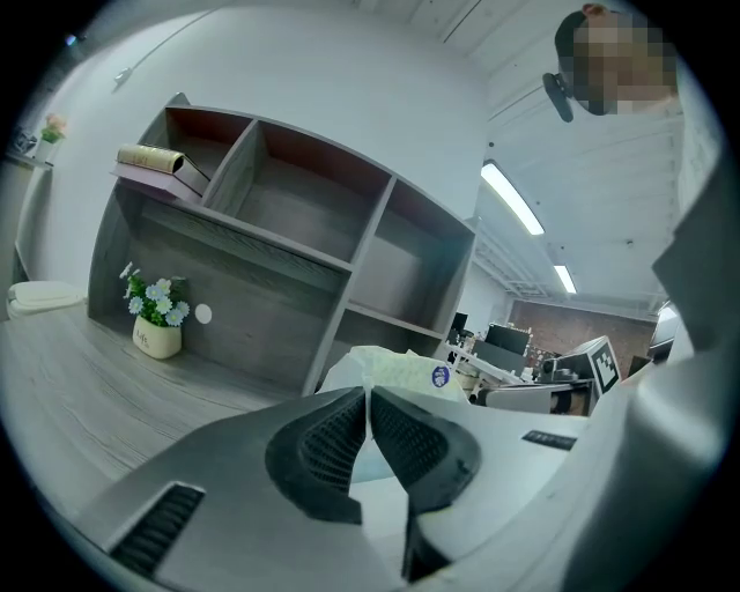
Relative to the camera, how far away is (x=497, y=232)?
8.451 feet

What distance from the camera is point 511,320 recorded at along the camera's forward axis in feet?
14.752

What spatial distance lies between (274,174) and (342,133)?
0.781 feet

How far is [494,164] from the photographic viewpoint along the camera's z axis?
112.9cm

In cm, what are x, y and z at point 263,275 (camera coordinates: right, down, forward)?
(-25.4, -4.6, 37.1)

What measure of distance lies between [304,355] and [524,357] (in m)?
2.463

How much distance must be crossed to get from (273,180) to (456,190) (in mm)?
577

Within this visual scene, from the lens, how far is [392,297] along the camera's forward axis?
0.484 metres

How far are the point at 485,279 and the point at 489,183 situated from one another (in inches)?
125.58

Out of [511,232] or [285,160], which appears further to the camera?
[511,232]

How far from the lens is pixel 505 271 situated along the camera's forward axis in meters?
3.669

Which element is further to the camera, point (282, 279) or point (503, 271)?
point (503, 271)

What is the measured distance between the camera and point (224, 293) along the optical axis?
348mm

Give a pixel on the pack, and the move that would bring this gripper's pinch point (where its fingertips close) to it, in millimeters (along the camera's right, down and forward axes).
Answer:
(399, 367), offset (13, 1, 15)

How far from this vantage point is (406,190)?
0.344m

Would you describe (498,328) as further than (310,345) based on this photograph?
Yes

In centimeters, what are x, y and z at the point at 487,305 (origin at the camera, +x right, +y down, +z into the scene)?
(303.9, 27.5, 407.6)

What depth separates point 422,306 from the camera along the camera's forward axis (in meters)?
0.508
